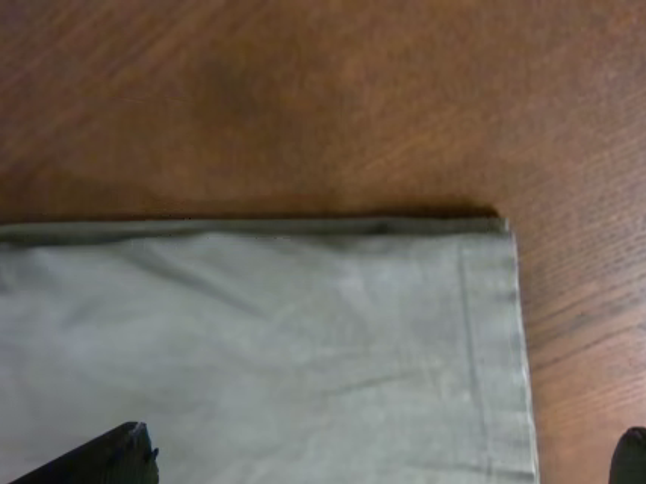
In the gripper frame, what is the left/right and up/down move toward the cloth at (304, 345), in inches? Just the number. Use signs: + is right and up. -1.4, -1.9
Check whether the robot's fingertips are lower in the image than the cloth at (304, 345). yes
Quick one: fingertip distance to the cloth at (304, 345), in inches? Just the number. 4.8
